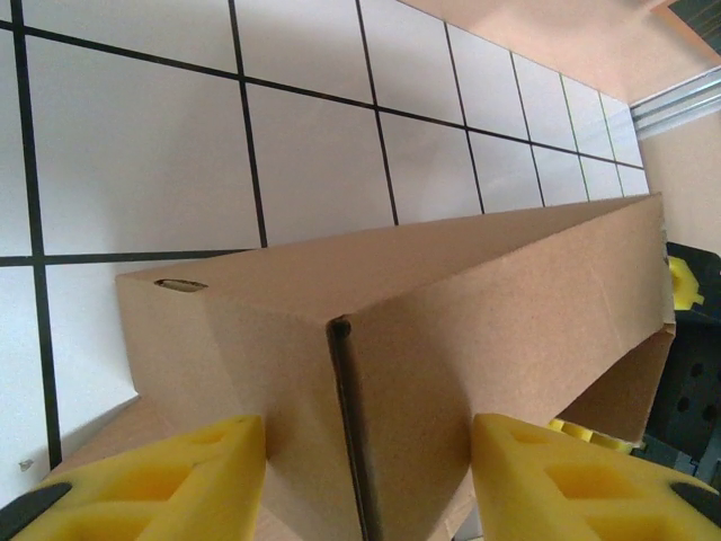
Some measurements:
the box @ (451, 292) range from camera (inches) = 3.5
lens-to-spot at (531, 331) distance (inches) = 4.3
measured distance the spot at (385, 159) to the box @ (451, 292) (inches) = 9.2
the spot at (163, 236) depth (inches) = 8.2
